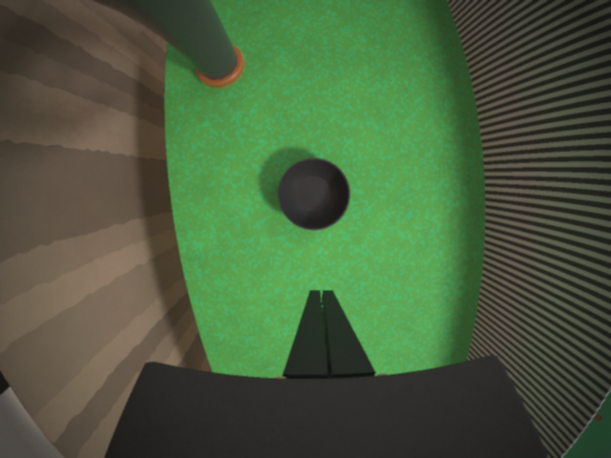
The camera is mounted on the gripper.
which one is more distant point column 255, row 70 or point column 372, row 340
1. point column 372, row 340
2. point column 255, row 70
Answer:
1.
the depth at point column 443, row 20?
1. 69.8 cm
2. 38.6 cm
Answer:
2.
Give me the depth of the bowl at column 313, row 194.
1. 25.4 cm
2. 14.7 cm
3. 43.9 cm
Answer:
3.
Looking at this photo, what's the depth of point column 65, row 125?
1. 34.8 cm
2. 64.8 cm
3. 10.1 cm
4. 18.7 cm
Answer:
1.
